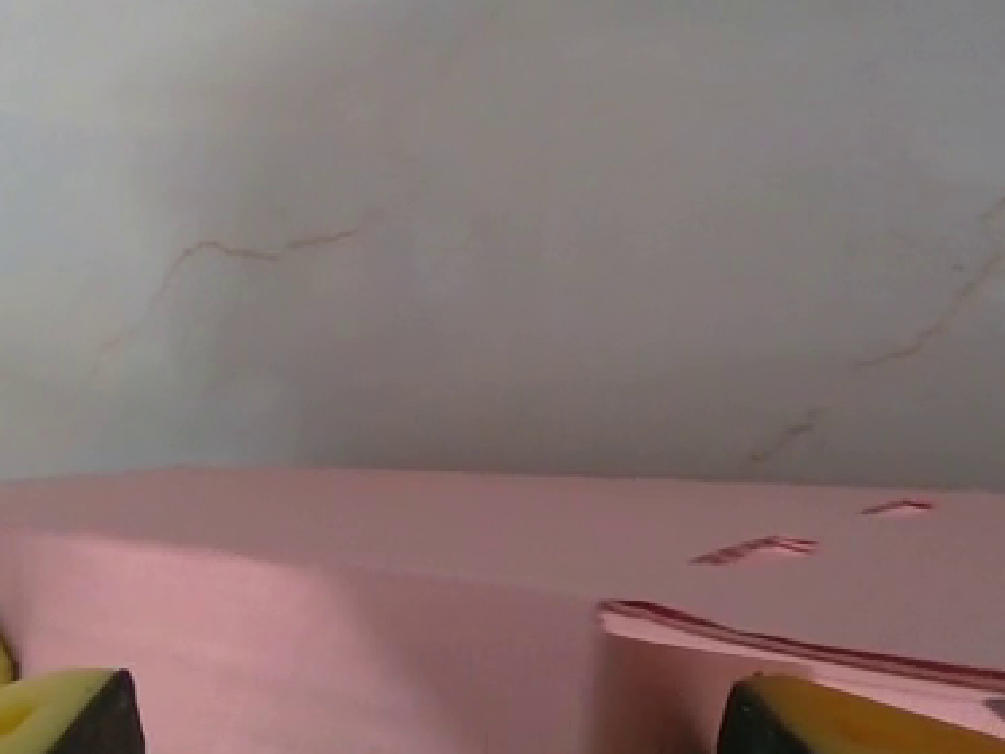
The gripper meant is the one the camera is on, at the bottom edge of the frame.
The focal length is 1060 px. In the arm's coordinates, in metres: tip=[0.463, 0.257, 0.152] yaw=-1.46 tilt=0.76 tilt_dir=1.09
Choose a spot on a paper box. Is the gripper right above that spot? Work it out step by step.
Paper box: pixel (429, 690)
Spot straight below the gripper: (430, 720)
Error right in the picture ≈ 0.001 m
Error up in the picture ≈ 0.004 m
Picture right, in the arm's axes = (cos(yaw), sin(yaw)) = (cos(-1.46), sin(-1.46)) = (0.111, -0.994)
Picture up, in the arm's axes = (-sin(yaw), cos(yaw)) = (0.994, 0.111)
Move = error right · picture right + error up · picture up = 0.001 · (0.111, -0.994) + 0.004 · (0.994, 0.111) = (0.004, -0.001) m
Goal = tip + move = (0.463, 0.257) + (0.004, -0.001) = (0.467, 0.256) m
Length of the move = √(0.004² + (-0.001)²) = 0.004 m
Lined up (within 0.02 m)? 0.004 < 0.02, so yes
